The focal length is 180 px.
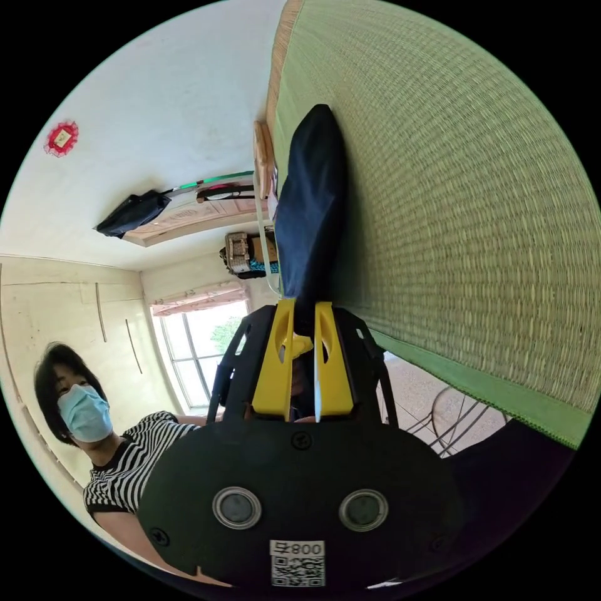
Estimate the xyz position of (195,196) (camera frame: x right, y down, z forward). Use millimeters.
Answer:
(-1114, -1143, 1411)

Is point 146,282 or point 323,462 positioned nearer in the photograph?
point 323,462

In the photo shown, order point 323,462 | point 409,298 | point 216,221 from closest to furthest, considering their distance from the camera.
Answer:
point 323,462 → point 409,298 → point 216,221

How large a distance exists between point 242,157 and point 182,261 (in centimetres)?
316.3

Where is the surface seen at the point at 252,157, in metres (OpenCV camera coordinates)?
(-0.414, -1.224, 1.102)

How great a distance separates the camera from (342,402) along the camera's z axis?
0.062m

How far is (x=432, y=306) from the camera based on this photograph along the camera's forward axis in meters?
0.126

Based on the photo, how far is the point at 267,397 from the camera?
0.063 meters

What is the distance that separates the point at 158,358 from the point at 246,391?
5281 mm

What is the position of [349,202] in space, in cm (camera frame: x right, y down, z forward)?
(6.8, -15.2, 22.6)

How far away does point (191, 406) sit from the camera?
419.7cm

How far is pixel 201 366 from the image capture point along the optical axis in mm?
4079

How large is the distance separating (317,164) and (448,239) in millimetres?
212

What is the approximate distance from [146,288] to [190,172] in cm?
363.9

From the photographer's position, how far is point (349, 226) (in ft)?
0.792

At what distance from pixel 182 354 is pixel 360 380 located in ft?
16.994

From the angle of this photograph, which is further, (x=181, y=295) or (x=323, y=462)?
(x=181, y=295)

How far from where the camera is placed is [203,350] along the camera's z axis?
4016 millimetres

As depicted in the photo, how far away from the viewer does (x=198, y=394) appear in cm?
419.8

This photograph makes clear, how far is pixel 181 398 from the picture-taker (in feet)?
12.954

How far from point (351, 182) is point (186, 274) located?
4.213 metres

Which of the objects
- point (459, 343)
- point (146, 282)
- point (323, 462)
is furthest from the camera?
point (146, 282)

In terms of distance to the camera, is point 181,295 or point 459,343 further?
point 181,295
